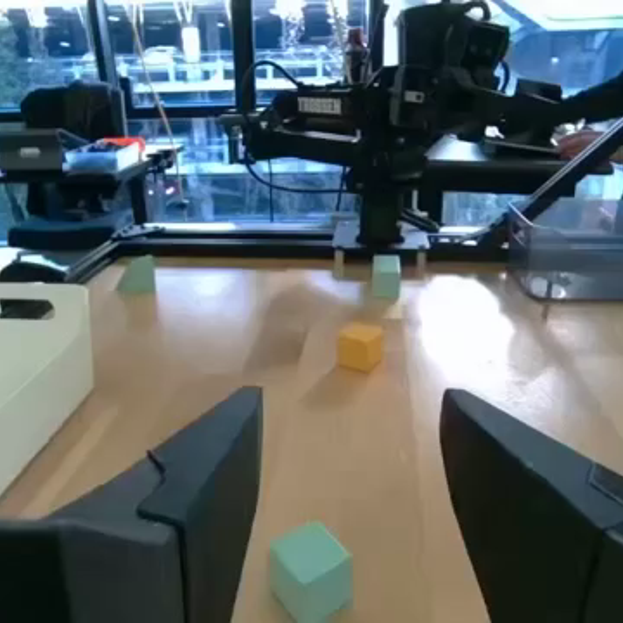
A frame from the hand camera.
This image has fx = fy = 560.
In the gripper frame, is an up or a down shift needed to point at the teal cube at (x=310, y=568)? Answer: down
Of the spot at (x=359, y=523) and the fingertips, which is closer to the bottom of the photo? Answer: the spot at (x=359, y=523)
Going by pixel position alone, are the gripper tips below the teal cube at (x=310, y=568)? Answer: no
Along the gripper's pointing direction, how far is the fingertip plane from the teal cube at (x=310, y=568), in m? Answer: 0.108
